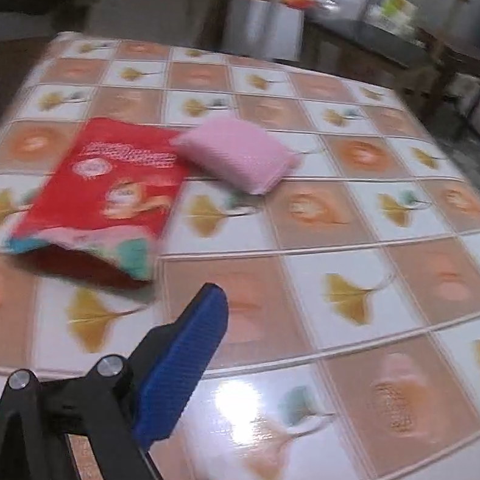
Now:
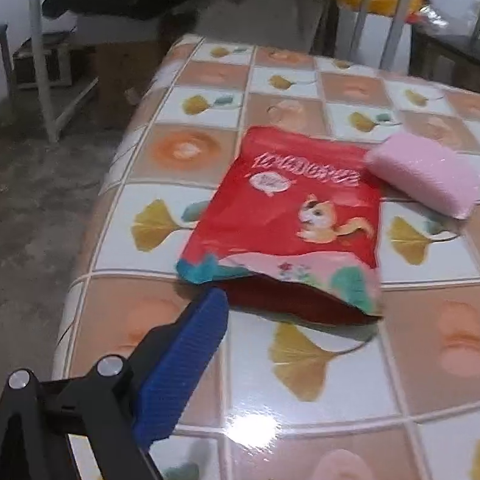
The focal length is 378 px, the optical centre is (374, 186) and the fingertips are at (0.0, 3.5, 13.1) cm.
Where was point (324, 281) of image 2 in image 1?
[108, 250]
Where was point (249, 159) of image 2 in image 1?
[81, 148]
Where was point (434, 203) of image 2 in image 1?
[234, 180]
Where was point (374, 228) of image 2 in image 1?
[171, 205]
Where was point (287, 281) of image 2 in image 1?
[75, 249]
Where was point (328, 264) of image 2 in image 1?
[119, 236]
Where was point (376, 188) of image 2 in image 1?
[186, 169]
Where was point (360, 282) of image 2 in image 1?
[142, 252]
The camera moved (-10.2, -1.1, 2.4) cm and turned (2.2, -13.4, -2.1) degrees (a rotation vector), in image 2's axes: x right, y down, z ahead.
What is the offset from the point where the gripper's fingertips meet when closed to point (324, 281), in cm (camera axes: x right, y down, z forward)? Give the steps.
Same point in image 1: (108, 250)
Lens distortion: too large to triangulate
Depth: about 22.2 cm
Right of the camera = (x - centre x) * depth / focal length = (324 - 374) * 22.2 / 378 = -2.9 cm
Down from the camera = (y - centre y) * depth / focal length = (281 - 186) * 22.2 / 378 = 5.6 cm
From the fingertips = (right, down, depth) - fingertips = (-2.9, 5.6, 22.2) - (0.0, 3.5, 13.1) = (-2.9, 2.1, 9.1) cm
Would closing now pinch that exact spot? no
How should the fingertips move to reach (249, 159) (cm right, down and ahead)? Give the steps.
Same point in image 1: (81, 148)
Lens distortion: too large to triangulate
Depth: about 32.3 cm
Right of the camera: about -11.2 cm
Down from the camera: about -2.5 cm
From the fingertips = (right, down, depth) - fingertips = (-11.2, -2.5, 32.3) - (0.0, 3.5, 13.1) = (-11.2, -6.0, 19.2) cm
Would closing now pinch that exact spot? no
